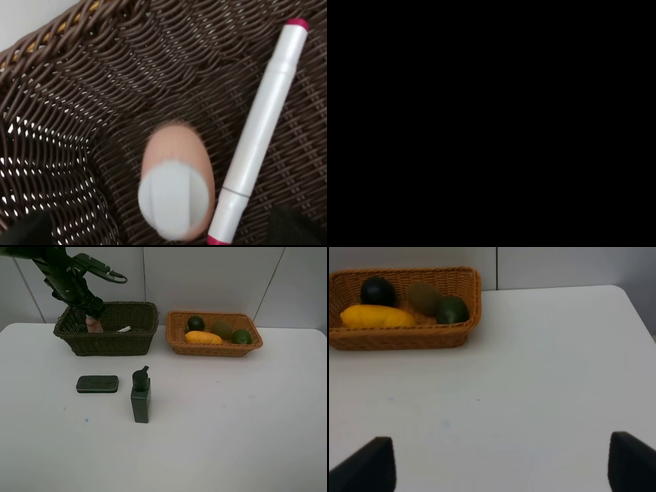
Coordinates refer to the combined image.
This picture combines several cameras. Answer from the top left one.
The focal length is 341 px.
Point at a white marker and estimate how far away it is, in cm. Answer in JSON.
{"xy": [259, 131], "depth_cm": 21.7}
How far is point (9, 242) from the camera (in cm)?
9.5
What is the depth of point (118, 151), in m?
0.26
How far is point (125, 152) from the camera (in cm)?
25.8
